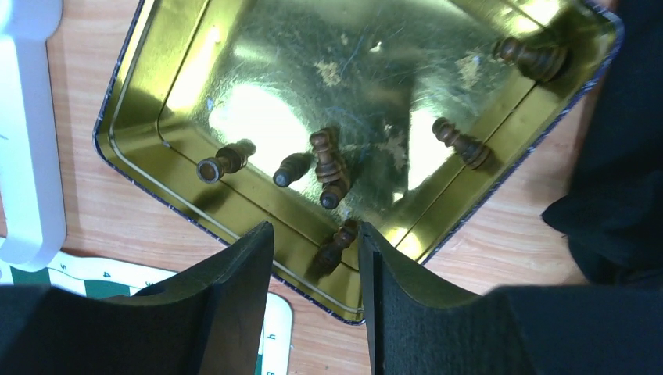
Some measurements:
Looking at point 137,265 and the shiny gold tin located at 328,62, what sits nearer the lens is the shiny gold tin located at 328,62.
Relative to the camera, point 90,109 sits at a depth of 22 centimeters.
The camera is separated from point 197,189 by 18 centimeters.
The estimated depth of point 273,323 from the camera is 25 centimeters.
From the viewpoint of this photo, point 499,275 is 21 centimeters away.
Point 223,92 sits 20 centimeters from the camera.
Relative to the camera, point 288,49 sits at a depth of 18 centimeters.
